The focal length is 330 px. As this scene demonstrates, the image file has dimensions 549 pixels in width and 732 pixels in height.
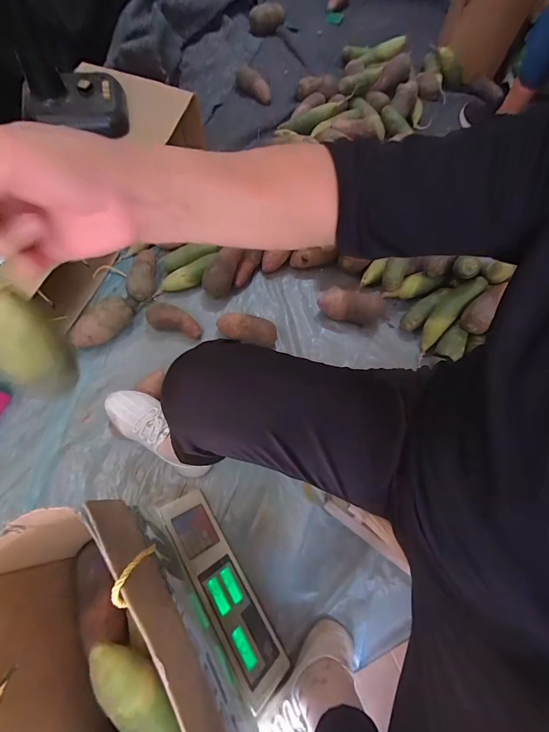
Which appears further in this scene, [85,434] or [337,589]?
[85,434]

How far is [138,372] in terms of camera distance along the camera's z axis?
78.5 centimetres

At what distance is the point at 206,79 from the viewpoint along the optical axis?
1099mm

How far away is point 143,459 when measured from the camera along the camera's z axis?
0.714 metres

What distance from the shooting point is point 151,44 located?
3.797 ft

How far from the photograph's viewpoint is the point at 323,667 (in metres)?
0.513

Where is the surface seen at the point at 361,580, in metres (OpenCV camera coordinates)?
(0.166, 0.408, 0.637)

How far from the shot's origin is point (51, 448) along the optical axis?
2.336 feet

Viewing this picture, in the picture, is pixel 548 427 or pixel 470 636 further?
pixel 470 636

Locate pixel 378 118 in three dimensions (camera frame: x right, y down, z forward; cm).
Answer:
(35.2, -84.9, 112.3)

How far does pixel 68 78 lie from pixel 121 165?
991 millimetres

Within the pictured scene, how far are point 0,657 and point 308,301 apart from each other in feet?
2.689

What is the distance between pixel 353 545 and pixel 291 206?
0.640 metres

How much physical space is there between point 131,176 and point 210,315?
26.79 inches

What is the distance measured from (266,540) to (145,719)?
33.5cm

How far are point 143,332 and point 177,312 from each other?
0.338 ft

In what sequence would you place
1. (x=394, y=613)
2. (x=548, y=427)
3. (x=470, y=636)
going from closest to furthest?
(x=548, y=427) → (x=470, y=636) → (x=394, y=613)

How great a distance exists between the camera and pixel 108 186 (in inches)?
7.34

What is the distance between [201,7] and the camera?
1.369m

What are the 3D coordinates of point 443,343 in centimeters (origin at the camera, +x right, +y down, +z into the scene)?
(41.3, -5.7, 81.2)

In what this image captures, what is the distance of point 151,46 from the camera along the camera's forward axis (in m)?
1.158

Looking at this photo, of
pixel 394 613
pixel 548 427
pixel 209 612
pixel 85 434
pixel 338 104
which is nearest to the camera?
pixel 548 427

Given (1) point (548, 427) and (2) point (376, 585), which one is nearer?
(1) point (548, 427)
